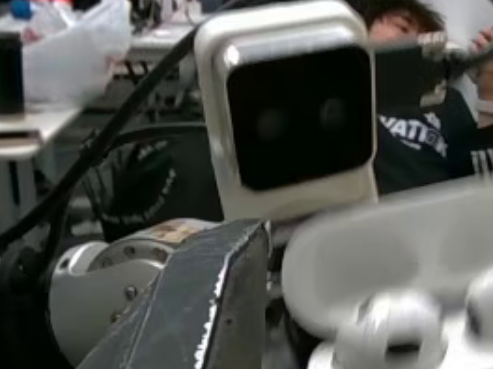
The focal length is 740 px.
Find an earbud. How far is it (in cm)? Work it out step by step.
Location: (389, 343)
Edge pixels: (336, 341), (442, 333)
Apparent size = sqrt((442 - 336)**2 + (341 - 333)**2) = 106 px
True size ~ 2.2 cm
Depth = focal length * true size / apparent size = 740 * 2.2 / 106 = 15.4 cm
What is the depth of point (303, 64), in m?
0.19
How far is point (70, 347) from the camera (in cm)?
27.9
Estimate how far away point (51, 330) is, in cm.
28.2
